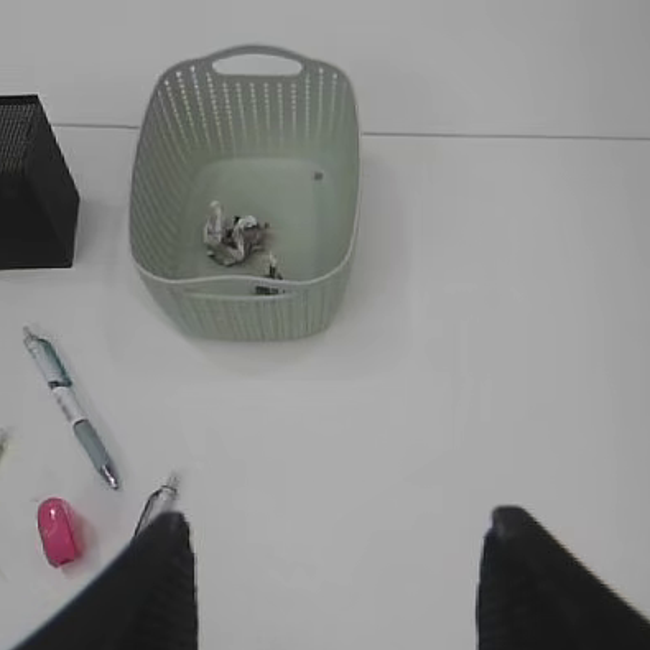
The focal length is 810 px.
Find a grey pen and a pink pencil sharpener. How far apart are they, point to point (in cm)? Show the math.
Grey pen: at (43, 352), depth ≈ 58.8 cm
Pink pencil sharpener: at (58, 519), depth ≈ 49.9 cm
Difference across the image ≈ 11.2 cm
Depth difference = 58.8 - 49.9 = 8.9 cm
Total distance = √(difference across the image² + depth difference²) = √(11.2² + 8.9²) = 14.3 cm
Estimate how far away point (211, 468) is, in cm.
55.2
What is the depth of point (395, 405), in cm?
57.4
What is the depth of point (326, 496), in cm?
54.2
